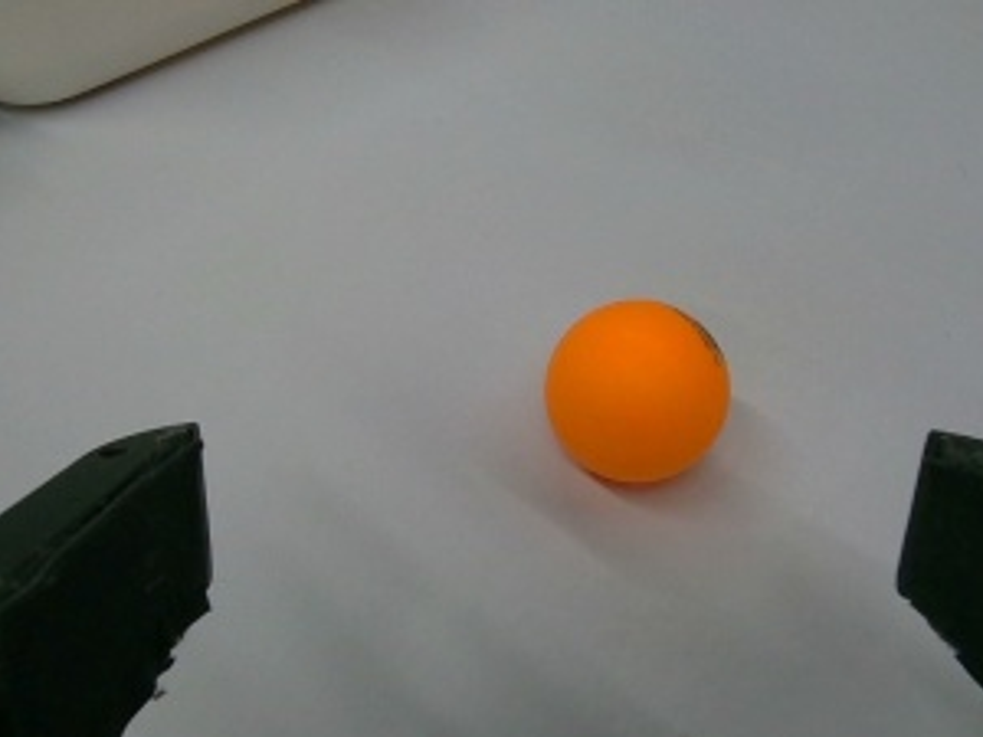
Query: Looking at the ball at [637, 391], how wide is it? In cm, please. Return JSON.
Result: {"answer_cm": 3.8}
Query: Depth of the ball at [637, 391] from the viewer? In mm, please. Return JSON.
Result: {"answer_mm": 144}
